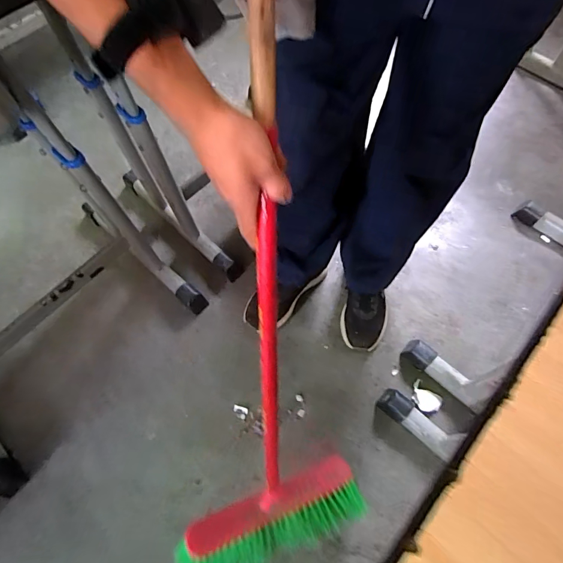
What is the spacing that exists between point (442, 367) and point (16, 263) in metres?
1.17

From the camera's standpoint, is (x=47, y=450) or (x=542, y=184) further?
(x=542, y=184)

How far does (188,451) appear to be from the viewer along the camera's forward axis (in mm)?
861

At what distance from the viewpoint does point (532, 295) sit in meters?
1.01

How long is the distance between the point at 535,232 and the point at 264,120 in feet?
3.15

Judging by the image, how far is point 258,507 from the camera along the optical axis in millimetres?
642

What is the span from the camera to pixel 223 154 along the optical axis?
1.022ft

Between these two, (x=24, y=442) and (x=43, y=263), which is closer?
(x=24, y=442)

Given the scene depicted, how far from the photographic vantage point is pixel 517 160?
1.16 meters

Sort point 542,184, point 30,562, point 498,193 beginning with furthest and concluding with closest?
1. point 542,184
2. point 498,193
3. point 30,562

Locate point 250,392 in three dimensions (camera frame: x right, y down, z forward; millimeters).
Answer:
(-70, 254, 890)

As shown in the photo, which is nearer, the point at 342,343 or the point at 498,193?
the point at 342,343

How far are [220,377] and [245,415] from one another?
0.358 ft

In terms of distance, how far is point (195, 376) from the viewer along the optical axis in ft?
3.05

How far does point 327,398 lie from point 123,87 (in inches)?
28.89

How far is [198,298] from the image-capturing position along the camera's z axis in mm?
984

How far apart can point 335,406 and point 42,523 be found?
65.7cm

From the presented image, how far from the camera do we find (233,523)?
63.2 centimetres

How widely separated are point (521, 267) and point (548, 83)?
0.64 metres

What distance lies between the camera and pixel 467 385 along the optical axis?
0.80 meters

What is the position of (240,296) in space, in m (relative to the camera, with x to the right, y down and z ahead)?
(-0.103, 0.039, 0.976)

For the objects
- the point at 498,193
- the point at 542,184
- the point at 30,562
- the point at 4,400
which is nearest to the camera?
the point at 30,562

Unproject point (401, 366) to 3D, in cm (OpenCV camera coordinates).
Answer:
(28.1, 19.9, 88.6)
